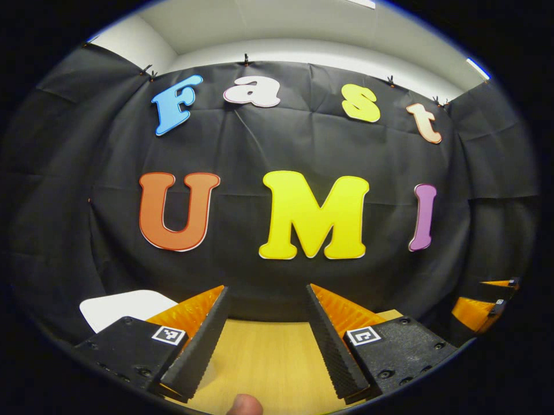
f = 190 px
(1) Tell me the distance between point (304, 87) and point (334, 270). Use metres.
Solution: Approx. 0.771 metres.
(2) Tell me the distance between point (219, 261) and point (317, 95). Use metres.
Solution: Approx. 0.758 metres.
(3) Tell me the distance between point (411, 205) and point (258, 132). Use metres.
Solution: Approx. 0.571 metres.
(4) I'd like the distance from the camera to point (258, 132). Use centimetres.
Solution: Approx. 55.4 centimetres.
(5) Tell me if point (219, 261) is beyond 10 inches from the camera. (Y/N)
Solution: Y.
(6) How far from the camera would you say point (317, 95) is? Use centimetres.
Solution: Approx. 58.2 centimetres.
